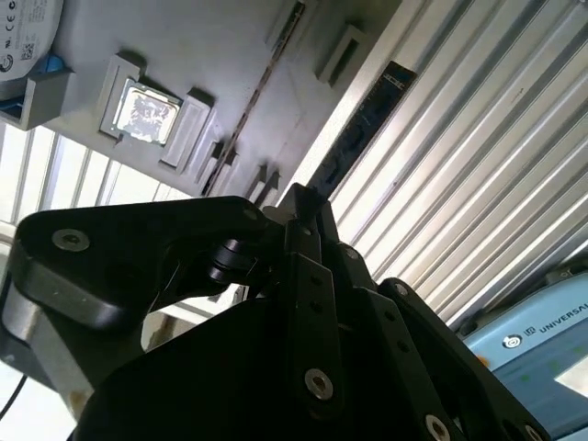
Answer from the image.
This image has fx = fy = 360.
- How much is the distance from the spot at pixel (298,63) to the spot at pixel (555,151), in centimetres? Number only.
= 20.3
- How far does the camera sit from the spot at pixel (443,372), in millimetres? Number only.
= 92
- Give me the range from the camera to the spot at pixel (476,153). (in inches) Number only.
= 10.6
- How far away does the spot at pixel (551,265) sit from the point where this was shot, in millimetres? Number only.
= 325
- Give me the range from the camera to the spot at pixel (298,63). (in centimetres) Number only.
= 23.1
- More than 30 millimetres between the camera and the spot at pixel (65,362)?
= yes
